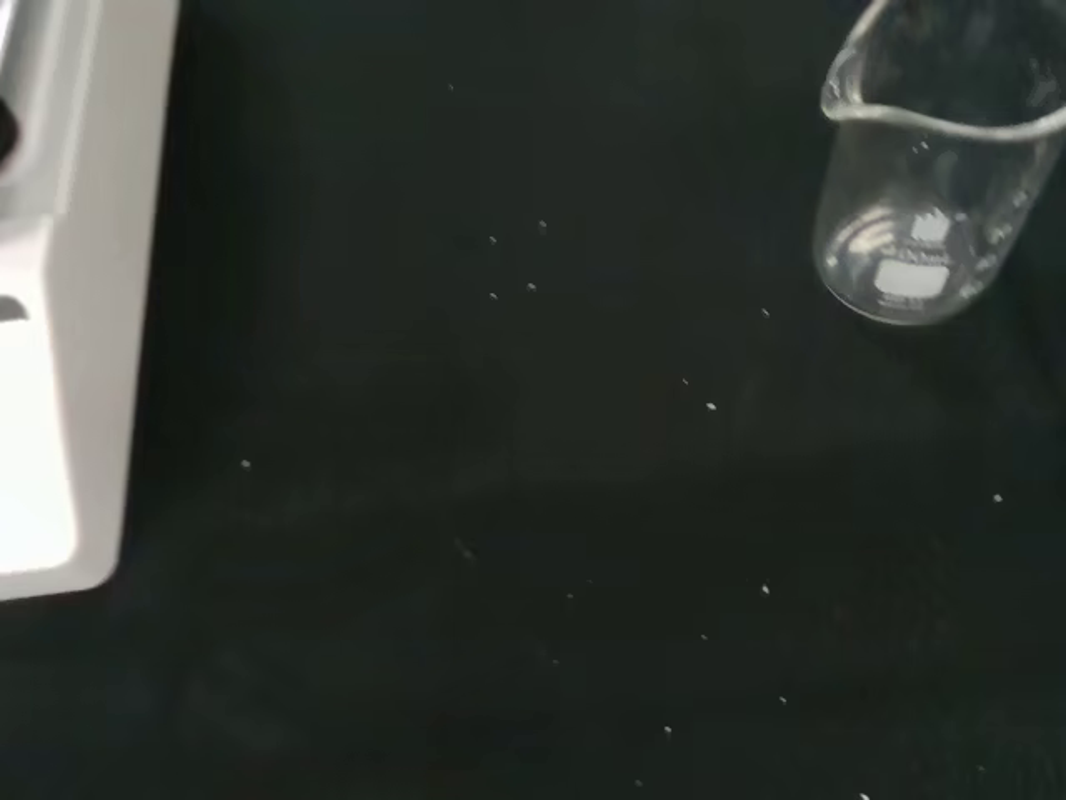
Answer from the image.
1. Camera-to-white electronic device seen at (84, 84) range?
10.9 inches.
